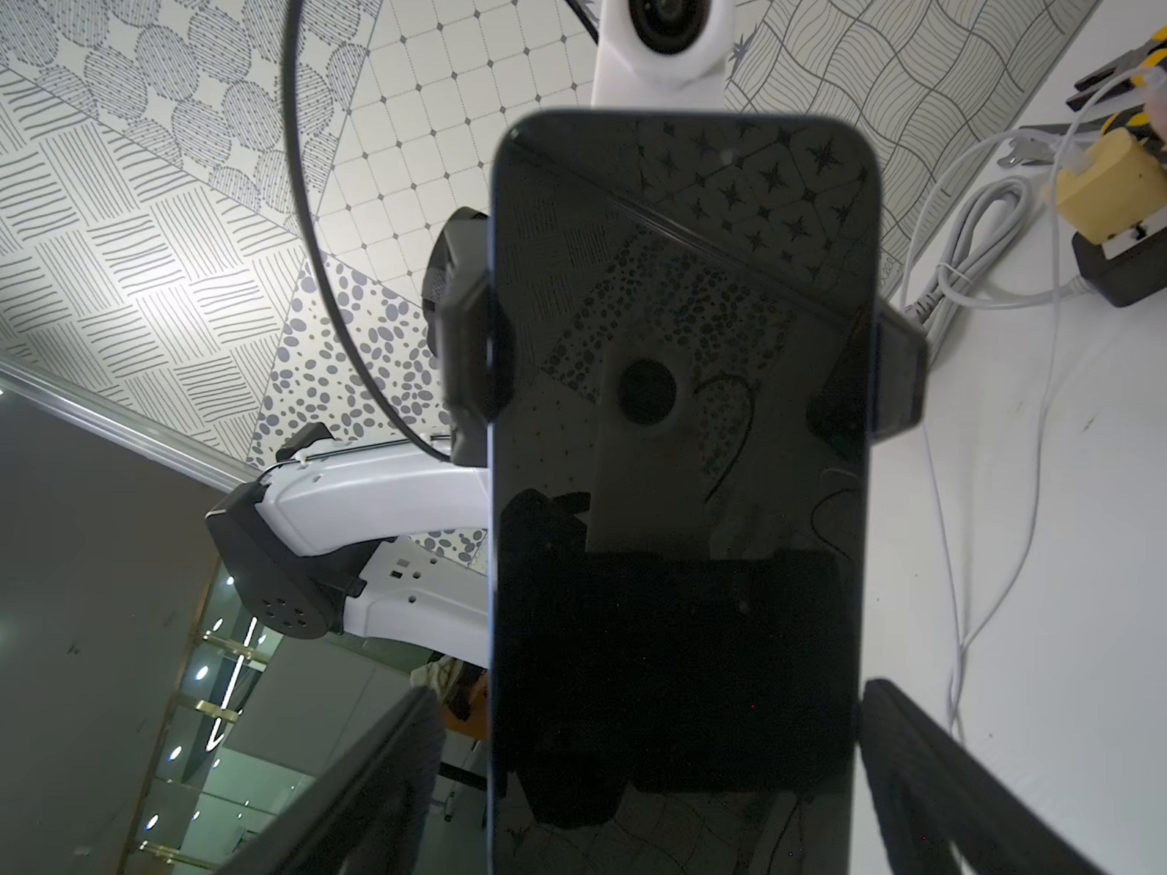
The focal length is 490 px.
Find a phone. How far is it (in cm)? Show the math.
Pixel: (688, 313)
Edge pixels: (493, 495), (865, 495)
Apparent size = 865 - 493 = 372 px
Physical size: about 6.8 cm
Depth = focal length * physical size / apparent size = 490 * 6.8 / 372 = 9.0 cm
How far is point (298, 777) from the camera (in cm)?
374.2
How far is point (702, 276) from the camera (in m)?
0.09
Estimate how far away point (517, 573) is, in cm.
9.1
